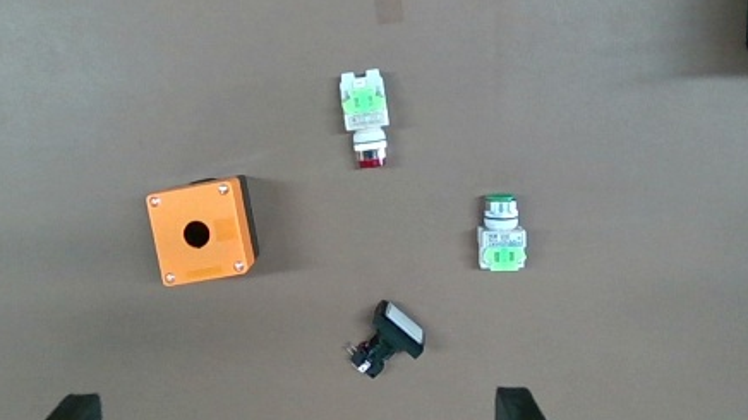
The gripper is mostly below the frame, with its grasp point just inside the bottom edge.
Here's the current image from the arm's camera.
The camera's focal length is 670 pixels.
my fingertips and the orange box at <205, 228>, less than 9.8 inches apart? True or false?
false
